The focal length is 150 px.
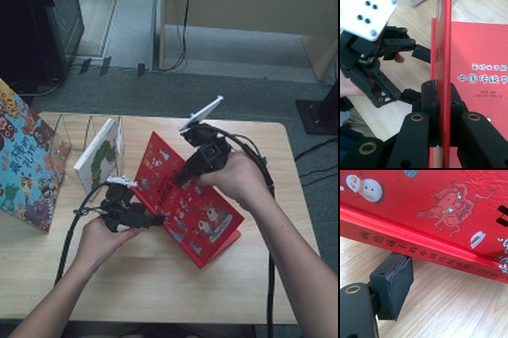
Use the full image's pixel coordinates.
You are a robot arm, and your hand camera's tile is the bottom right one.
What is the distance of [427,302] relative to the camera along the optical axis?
0.530ft

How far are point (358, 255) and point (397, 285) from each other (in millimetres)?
93

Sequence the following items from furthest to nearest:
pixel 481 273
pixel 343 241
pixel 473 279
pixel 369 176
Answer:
1. pixel 473 279
2. pixel 343 241
3. pixel 481 273
4. pixel 369 176

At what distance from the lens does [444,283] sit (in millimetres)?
177

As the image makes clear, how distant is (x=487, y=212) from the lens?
9.3 centimetres

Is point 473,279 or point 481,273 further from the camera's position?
point 473,279

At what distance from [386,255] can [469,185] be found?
0.392 ft

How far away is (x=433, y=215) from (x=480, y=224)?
0.121 ft

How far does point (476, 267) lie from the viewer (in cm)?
11.4

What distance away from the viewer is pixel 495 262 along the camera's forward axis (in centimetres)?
10.3

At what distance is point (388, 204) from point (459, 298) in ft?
0.450

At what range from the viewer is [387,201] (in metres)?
0.079

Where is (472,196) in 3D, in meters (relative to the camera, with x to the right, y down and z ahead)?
(0.025, -0.029, 0.074)

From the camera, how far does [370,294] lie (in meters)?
0.073

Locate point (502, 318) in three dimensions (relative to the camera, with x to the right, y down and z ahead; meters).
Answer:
(0.102, 0.084, 0.184)

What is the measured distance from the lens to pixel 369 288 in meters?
0.073

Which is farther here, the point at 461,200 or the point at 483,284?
the point at 483,284
